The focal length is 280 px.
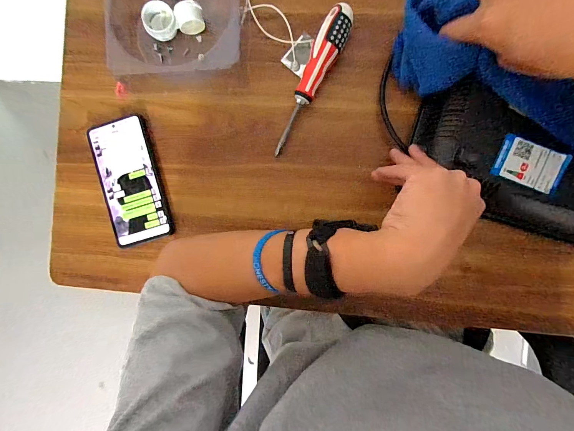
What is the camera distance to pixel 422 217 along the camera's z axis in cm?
21.5

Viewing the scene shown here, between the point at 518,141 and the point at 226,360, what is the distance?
14.22 inches

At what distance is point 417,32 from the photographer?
0.991 ft

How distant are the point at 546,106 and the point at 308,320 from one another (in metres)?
0.409

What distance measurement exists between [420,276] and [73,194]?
1.451 ft

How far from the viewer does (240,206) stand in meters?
0.371

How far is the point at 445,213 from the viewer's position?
0.714 ft

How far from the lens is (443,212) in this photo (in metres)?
0.218

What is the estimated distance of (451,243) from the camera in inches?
8.66

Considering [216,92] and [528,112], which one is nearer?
[528,112]

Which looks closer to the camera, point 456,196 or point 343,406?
point 456,196

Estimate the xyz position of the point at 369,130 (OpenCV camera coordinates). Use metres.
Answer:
(0.103, -0.106, 0.351)

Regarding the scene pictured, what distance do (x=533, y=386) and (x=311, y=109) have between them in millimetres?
396

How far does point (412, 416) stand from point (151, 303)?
10.23 inches

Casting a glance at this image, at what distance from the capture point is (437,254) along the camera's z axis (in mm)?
214

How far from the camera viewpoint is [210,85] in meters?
0.368

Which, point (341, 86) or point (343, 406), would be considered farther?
point (341, 86)

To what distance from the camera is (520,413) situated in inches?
10.28

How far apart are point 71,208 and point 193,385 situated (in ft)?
1.034

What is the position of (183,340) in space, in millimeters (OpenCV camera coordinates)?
(-89, 108, 244)

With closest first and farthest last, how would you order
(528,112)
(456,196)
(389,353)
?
(456,196)
(528,112)
(389,353)

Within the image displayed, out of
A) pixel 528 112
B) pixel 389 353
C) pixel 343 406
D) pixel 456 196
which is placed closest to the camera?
pixel 456 196

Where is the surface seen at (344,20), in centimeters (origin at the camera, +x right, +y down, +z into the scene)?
(6.6, -22.2, 32.2)
